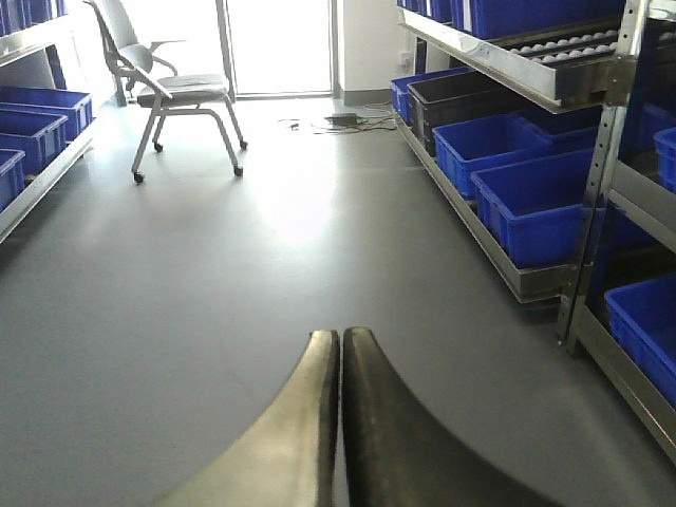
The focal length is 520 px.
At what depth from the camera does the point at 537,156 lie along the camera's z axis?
1.826m

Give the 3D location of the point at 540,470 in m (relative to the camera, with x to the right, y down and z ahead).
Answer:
(0.435, 0.504, 1.138)

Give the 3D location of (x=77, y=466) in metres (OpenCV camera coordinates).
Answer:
(-0.591, 0.522, 1.197)

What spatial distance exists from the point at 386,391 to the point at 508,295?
5.667 feet

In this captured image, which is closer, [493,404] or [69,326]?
[493,404]

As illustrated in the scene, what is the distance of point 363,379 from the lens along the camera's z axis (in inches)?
3.68

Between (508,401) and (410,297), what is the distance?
51.5 cm

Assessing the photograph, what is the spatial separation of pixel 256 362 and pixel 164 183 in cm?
160.6

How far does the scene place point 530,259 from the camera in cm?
152.3

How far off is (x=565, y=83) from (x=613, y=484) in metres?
0.839

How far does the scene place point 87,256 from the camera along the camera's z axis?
2.083 meters

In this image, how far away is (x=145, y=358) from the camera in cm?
151.9

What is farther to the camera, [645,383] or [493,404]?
[493,404]

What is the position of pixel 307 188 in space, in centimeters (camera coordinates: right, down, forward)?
(-15.8, -25.3, 273.0)

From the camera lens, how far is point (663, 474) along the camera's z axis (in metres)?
1.090

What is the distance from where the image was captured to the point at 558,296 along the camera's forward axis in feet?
5.154

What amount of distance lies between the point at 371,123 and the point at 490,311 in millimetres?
2267

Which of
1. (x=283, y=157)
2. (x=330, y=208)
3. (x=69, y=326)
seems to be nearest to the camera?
(x=69, y=326)

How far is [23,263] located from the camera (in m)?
2.026

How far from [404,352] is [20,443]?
0.990 metres

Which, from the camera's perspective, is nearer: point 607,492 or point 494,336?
point 607,492

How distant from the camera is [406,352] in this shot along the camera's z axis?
4.902 feet

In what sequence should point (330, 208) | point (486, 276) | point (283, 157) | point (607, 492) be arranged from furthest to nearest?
point (283, 157)
point (330, 208)
point (486, 276)
point (607, 492)
